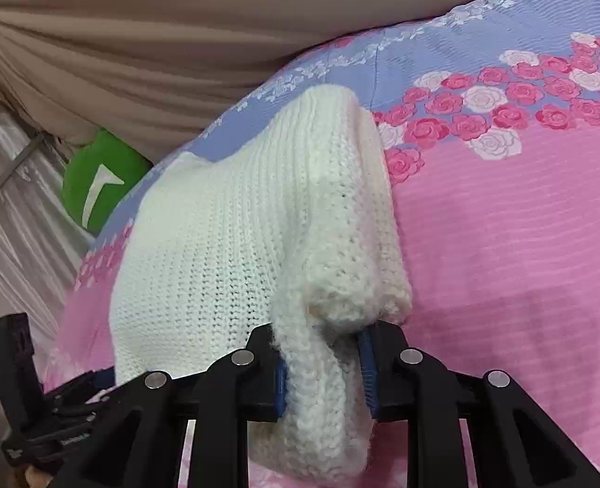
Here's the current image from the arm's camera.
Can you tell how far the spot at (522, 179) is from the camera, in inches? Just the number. 4.9
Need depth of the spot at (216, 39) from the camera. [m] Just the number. 0.415
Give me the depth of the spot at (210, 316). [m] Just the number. 0.136
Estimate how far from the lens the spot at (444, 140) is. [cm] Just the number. 17.4
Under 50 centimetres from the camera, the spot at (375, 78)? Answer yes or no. yes
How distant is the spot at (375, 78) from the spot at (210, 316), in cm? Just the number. 28.4
